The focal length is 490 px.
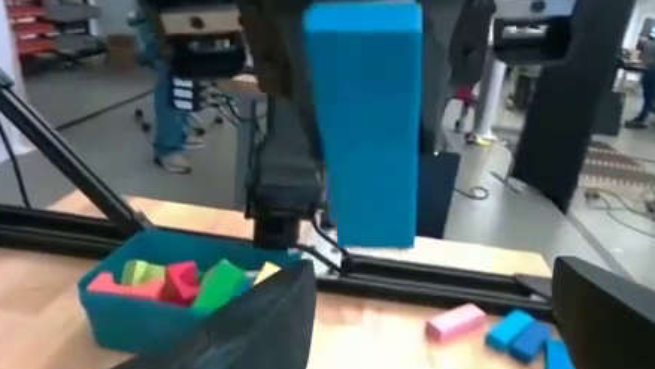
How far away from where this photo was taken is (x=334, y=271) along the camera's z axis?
0.611 m

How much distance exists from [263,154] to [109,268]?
192 millimetres

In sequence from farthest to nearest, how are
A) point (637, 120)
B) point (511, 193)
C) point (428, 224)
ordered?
point (637, 120)
point (511, 193)
point (428, 224)

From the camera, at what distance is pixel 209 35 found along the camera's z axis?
21.9cm

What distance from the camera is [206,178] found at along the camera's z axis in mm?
3035

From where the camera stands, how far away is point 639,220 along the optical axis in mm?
3229

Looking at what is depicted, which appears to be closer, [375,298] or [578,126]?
[375,298]

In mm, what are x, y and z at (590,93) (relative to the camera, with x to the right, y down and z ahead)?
(1701, -593, 2964)

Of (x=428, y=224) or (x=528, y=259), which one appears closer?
(x=528, y=259)

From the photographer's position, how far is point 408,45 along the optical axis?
126 millimetres

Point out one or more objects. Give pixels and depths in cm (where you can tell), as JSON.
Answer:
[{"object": "pink block", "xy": [455, 321], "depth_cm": 54.0}, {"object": "blue bar block", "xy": [361, 115], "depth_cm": 14.3}, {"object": "teal tray", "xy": [188, 315]}]

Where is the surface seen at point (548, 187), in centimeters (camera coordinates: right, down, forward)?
(158.0, 1.9, 329.2)

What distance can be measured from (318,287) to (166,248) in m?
0.182

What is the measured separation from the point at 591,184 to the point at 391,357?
12.331 feet

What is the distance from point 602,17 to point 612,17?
0.202ft

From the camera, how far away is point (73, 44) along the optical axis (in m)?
4.753

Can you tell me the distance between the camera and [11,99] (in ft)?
1.907

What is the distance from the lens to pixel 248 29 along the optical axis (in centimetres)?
19.6
